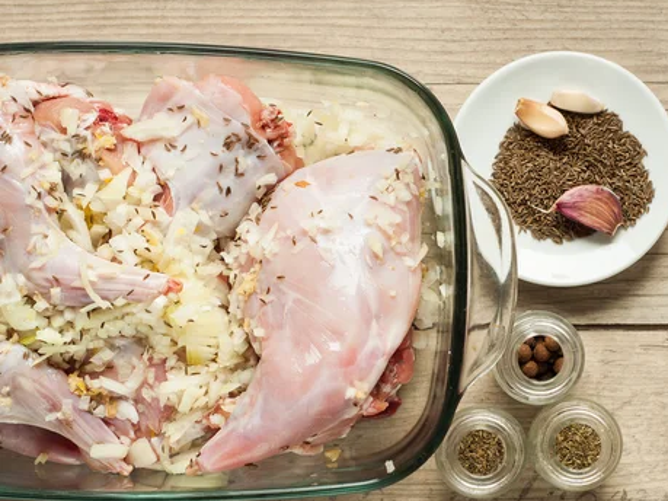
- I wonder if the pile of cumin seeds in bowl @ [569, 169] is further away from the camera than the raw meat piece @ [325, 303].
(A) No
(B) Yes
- (B)
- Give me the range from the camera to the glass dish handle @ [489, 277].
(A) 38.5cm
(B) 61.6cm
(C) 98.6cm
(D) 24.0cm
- (B)
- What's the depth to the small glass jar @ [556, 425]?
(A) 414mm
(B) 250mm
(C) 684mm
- (C)
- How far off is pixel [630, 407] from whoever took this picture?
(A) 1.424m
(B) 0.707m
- (B)
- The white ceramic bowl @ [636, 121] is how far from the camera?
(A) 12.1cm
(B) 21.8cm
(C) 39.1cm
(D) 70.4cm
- (D)
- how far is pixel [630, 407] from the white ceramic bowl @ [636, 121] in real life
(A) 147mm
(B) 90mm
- (A)
